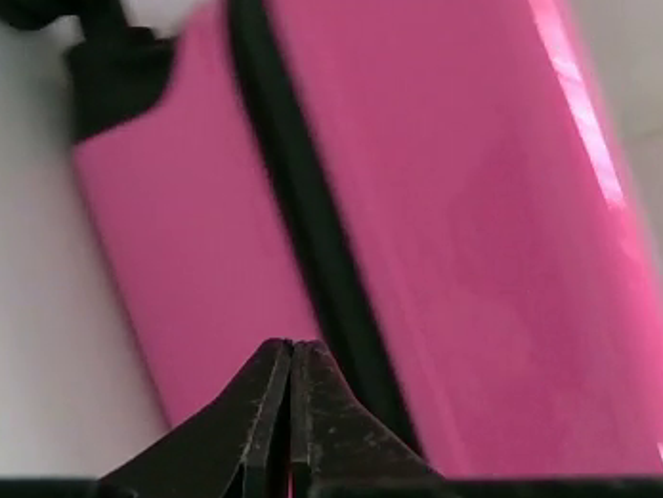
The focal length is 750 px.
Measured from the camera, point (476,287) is 26.6 centimeters away.
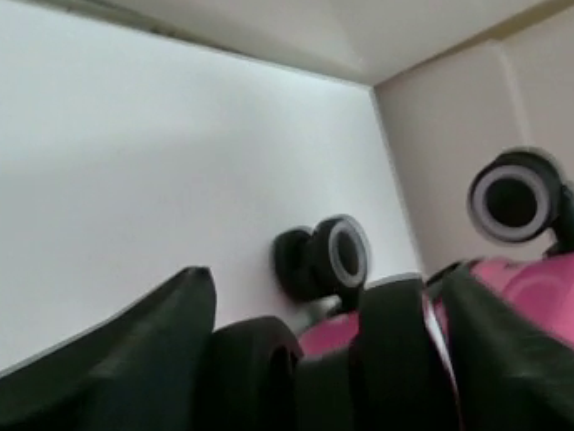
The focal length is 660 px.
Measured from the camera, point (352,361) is 12.0 centimeters away.
